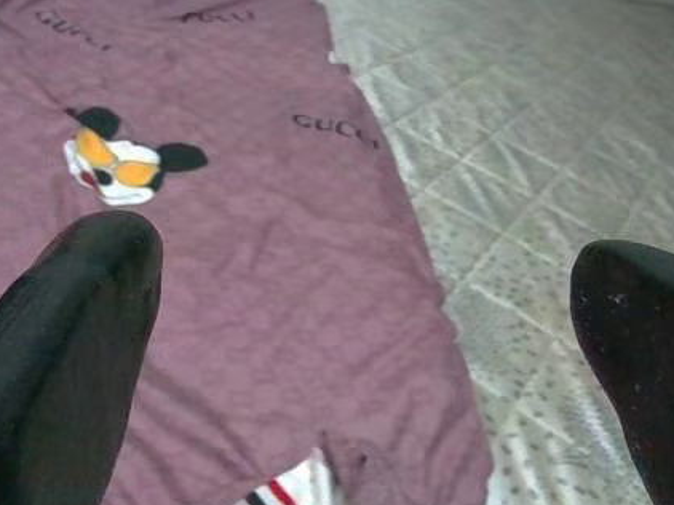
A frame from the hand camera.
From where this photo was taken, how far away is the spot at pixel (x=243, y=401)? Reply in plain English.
The distance between the lens and the spot at pixel (x=243, y=401) is 44.1 cm.
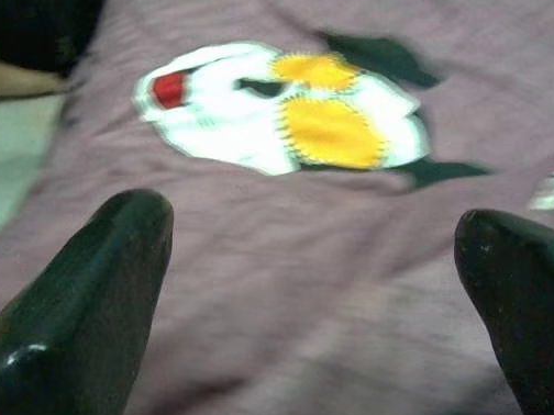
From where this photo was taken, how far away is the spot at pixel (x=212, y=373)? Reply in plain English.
The distance between the lens and the spot at pixel (x=212, y=373) is 14.7 cm.
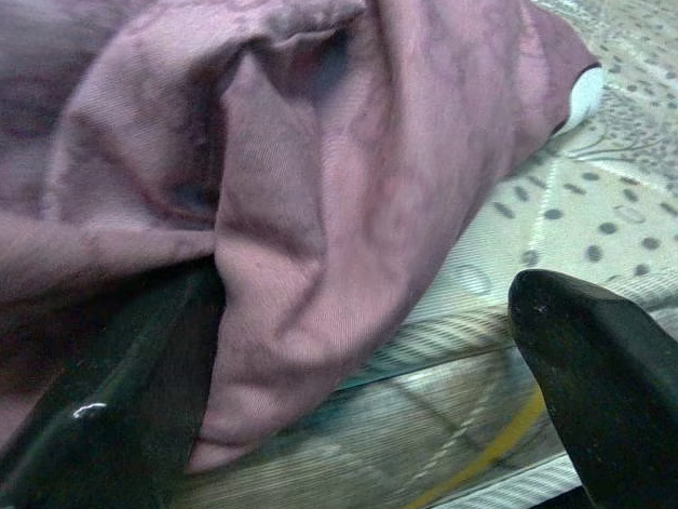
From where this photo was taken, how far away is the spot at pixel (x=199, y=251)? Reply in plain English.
The distance between the lens and the spot at pixel (x=199, y=251) is 7.8 cm.
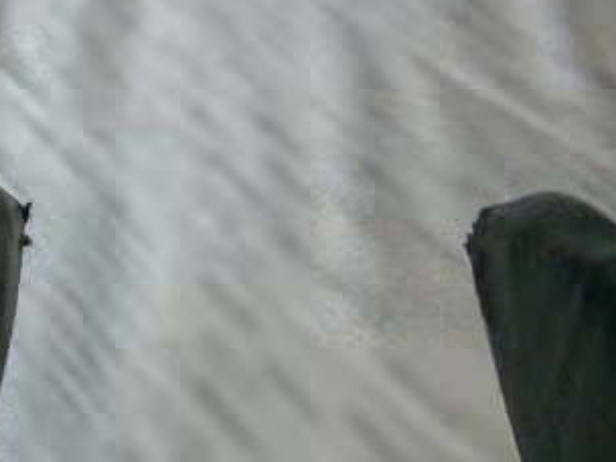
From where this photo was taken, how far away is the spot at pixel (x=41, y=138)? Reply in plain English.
The distance between the lens and the spot at pixel (x=41, y=138) is 21.5 cm.
